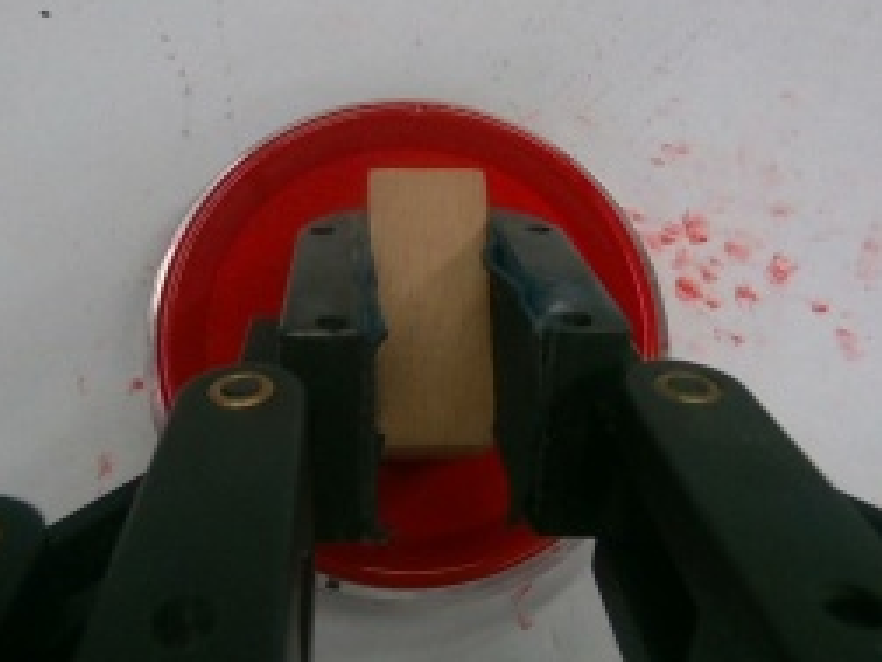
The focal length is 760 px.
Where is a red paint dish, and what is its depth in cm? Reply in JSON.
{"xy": [295, 180], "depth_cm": 12.3}
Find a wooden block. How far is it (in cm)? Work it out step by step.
Position in the image: (428, 201)
Opposite edges: (427, 168), (434, 452)
Size in the image = sqrt((434 - 427)**2 + (452 - 168)**2) = 284 px
Real size ~ 3.8 cm
Distance from the camera = focal length * real size / size in the image = 760 * 3.8 / 284 = 10.2 cm
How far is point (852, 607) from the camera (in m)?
0.05
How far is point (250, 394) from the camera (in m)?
0.08
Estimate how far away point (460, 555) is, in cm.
10.7
